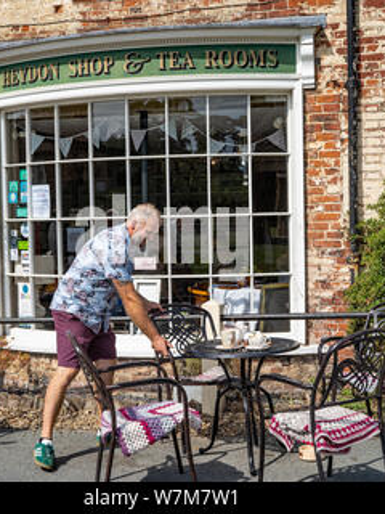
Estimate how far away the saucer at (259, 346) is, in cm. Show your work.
Endpoints: (245, 347), (271, 344)
Real span ≈ 17.4 cm
Apparent span = √((271 - 245)² + (347 - 344)²) = 26 px
Focal length ≈ 720 px
Depth = focal length × real span / apparent span = 720 × 17.4 / 26 = 481.8 cm
